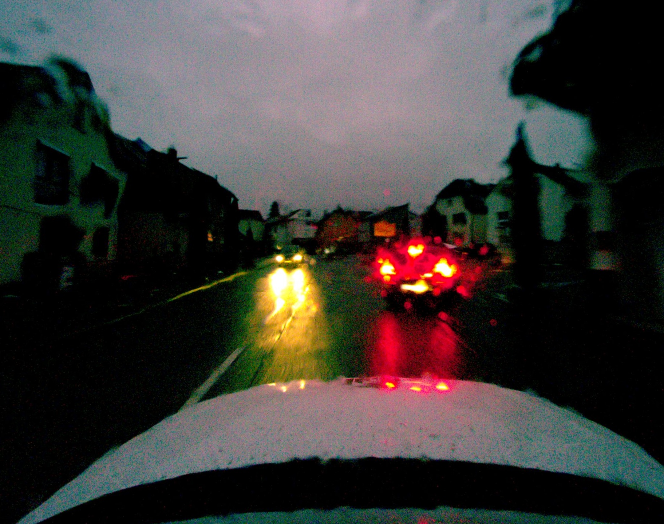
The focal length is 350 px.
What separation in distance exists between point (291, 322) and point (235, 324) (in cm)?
116

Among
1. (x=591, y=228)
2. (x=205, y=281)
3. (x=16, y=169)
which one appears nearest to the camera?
(x=591, y=228)

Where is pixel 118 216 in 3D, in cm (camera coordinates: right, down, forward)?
(-1127, -246, 2008)

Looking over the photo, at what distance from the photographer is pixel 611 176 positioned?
5776mm

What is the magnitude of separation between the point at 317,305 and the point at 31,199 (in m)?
11.0

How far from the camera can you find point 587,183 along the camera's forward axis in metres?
6.34

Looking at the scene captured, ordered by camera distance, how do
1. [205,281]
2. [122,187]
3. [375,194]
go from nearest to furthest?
[205,281]
[122,187]
[375,194]

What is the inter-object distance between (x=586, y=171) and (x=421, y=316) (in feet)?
14.3

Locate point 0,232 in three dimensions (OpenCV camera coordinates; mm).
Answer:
(-10190, -928, 12069)

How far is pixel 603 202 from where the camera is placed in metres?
6.02

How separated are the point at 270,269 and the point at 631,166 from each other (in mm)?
23702

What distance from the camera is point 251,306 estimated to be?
30.4 feet

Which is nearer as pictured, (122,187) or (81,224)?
(81,224)

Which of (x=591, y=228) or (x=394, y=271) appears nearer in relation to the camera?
(x=591, y=228)

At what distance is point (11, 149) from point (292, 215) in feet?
223

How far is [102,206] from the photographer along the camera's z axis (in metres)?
18.1

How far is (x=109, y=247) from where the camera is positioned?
61.3 ft

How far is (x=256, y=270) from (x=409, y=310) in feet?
54.0

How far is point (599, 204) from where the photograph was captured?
20.1 feet

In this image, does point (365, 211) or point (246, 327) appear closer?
point (246, 327)

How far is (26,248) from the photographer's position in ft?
42.6

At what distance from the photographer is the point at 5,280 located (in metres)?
12.2

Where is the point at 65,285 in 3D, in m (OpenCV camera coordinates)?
(-8.25, 0.69, 12.06)
